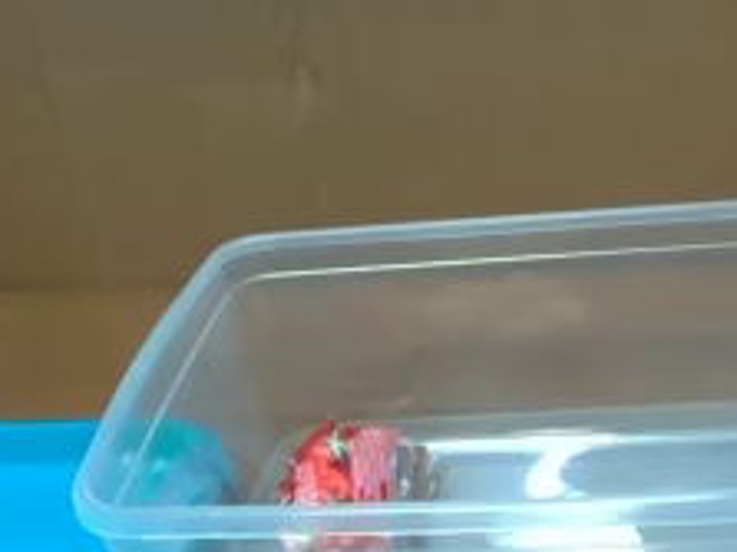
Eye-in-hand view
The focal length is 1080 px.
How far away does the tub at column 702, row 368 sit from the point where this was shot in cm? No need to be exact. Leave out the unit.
43
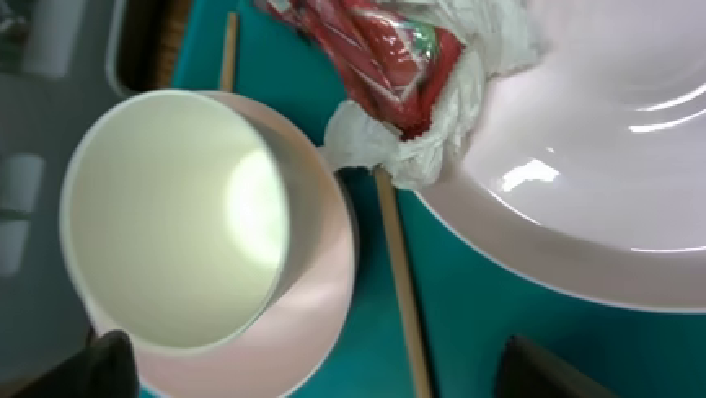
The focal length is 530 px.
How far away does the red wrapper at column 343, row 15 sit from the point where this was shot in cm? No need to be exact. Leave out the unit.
17
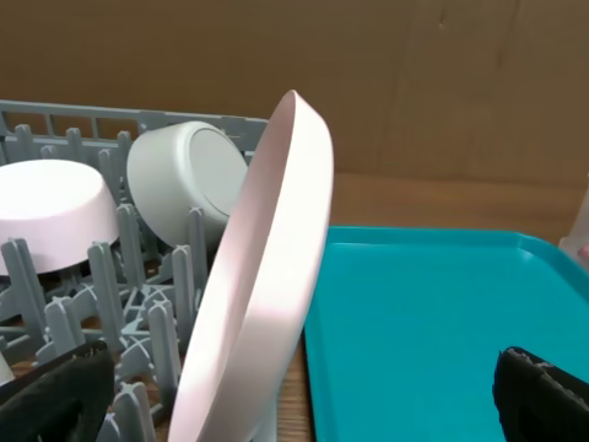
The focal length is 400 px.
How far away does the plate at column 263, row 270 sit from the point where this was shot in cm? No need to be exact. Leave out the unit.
12
